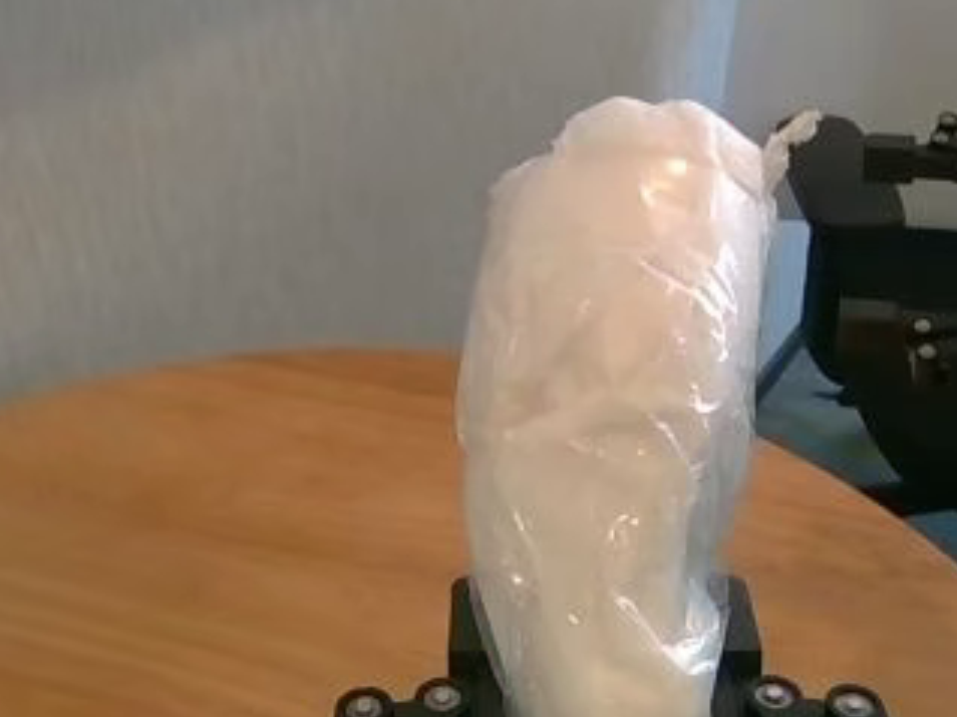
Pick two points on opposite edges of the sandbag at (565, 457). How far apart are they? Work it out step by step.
Actual size ≈ 3.9 cm
Edge pixels: (460, 446), (744, 477)
Size in pixels = √((744 - 460)² + (477 - 446)²) = 286 px
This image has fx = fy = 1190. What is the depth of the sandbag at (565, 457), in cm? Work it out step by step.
Depth = focal length · actual size / size in pixels = 1190 · 3.9 / 286 = 16.2 cm
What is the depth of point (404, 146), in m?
0.83
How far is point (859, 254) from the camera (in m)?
1.22
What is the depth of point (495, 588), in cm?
15.4
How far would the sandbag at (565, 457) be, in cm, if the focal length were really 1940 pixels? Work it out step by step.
Depth = focal length · actual size / size in pixels = 1940 · 3.9 / 286 = 26.5 cm
